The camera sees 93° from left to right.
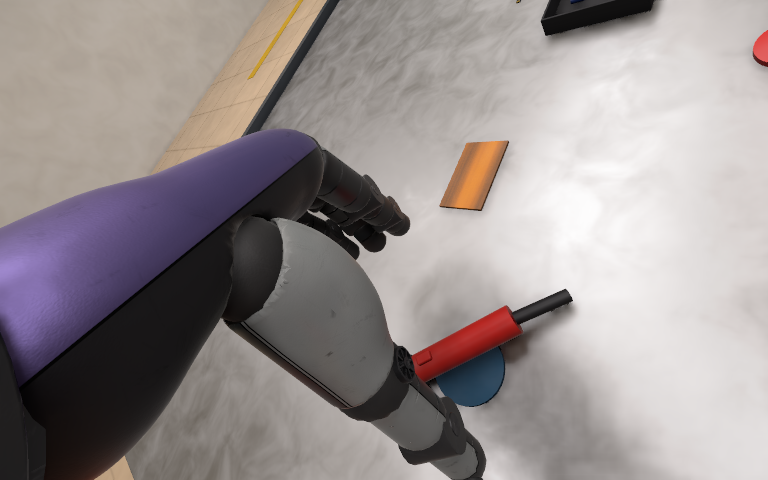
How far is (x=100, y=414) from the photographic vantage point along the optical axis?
0.08m

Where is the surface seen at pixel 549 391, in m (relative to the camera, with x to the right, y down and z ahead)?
(0.137, 0.125, 0.300)

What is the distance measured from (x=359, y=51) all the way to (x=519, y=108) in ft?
1.70

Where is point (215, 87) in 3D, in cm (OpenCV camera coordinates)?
(-240.1, -217.3, 518.3)

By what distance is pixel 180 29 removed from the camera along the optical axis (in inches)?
198.82

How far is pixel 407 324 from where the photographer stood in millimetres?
413

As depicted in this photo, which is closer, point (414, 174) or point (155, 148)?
point (414, 174)

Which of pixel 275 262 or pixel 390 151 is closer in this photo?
pixel 275 262

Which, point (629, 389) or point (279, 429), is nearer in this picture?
point (629, 389)

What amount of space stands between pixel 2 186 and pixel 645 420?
588.2cm

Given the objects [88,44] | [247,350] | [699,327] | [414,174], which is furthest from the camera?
[88,44]

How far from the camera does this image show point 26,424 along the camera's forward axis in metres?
0.07

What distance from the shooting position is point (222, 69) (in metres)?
5.47

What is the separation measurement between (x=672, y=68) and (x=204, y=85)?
242.61 inches

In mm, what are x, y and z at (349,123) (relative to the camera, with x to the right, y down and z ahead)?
(-67, -228, 711)

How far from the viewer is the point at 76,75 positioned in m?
4.36

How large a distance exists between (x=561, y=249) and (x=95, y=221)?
0.35 meters

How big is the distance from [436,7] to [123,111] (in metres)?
5.44

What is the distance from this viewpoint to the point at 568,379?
0.30m

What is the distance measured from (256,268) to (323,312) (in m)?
0.03

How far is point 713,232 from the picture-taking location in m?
0.28

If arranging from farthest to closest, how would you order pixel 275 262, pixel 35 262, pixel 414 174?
pixel 414 174, pixel 275 262, pixel 35 262

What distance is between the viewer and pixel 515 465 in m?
0.29
